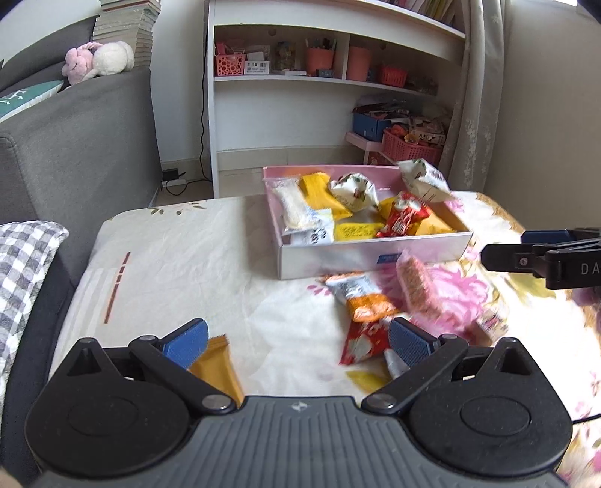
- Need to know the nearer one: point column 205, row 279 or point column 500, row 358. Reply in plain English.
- When point column 205, row 279 and point column 500, row 358 are compared by distance to the camera, the closer is point column 500, row 358.
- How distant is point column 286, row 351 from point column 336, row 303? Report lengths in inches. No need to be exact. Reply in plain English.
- From point column 336, row 303 to point column 286, row 351 it is 3 in.
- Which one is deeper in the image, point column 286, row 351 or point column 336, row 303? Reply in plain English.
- Between point column 336, row 303 and point column 286, row 351, the object deeper in the scene is point column 336, row 303.
